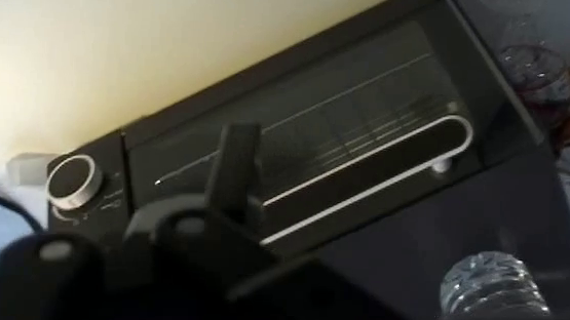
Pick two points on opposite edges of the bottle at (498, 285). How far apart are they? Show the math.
Real size ≈ 6.7 cm
Edge pixels: (441, 287), (537, 284)
Size in pixels = √((537 − 441)² + (287 − 284)²) = 96 px
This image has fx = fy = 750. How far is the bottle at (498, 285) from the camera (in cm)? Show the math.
Depth = focal length × real size ÷ size in pixels = 750 × 6.7 ÷ 96 = 52.3 cm
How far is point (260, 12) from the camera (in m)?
0.61
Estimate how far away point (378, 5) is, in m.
0.61
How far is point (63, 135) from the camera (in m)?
0.64
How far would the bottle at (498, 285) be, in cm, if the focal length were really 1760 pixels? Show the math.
Depth = focal length × real size ÷ size in pixels = 1760 × 6.7 ÷ 96 = 122.8 cm
